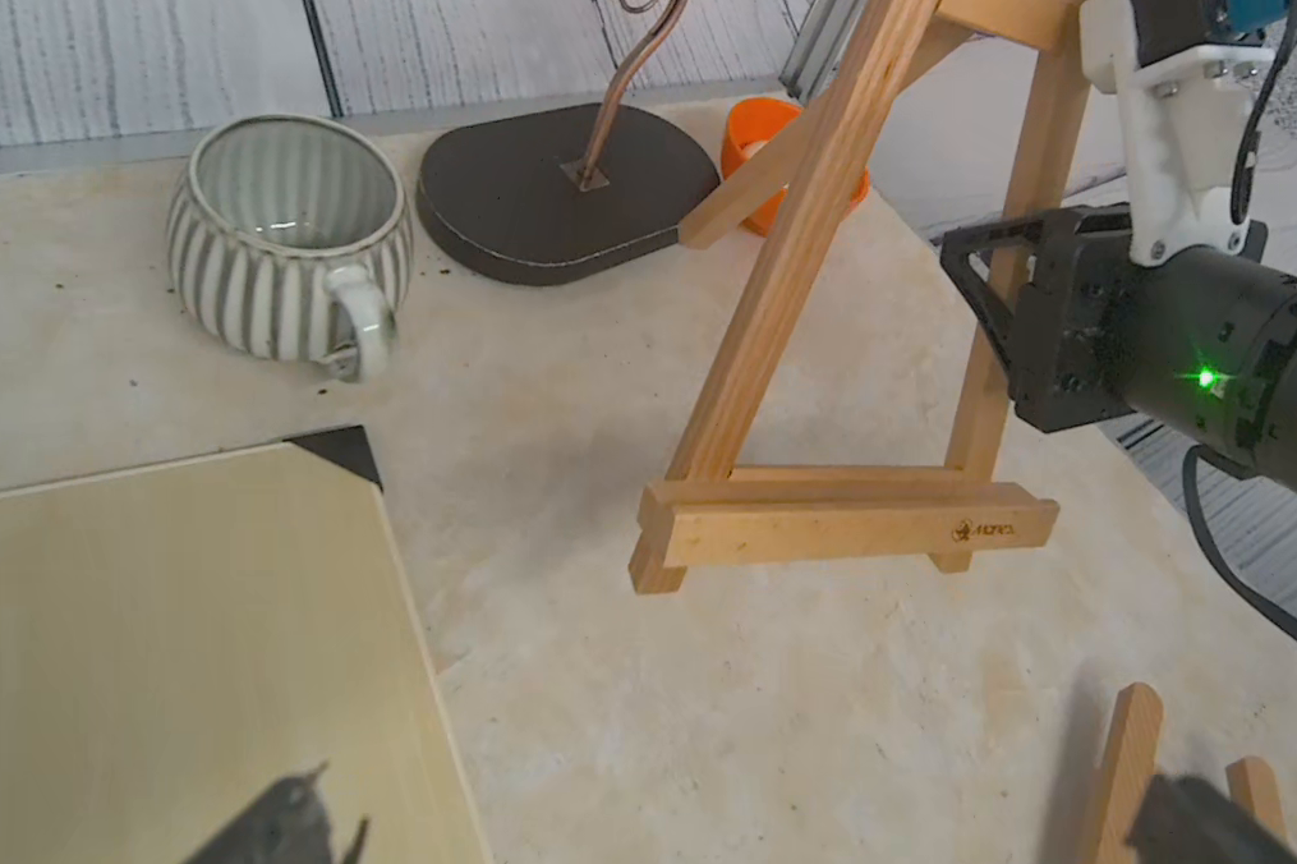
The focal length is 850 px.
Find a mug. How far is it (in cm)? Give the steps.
Pixel: (281, 249)
Edge pixels: (261, 359), (319, 118)
Apparent size = √((319 - 261)² + (359 - 118)²) = 248 px
Physical size ≈ 10.7 cm
Distance = focal length × physical size / apparent size = 850 × 10.7 / 248 = 36.7 cm
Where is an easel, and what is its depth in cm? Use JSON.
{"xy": [815, 198], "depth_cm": 28.3}
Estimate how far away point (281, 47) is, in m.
0.488
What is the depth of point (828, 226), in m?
0.286
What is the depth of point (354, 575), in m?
0.347
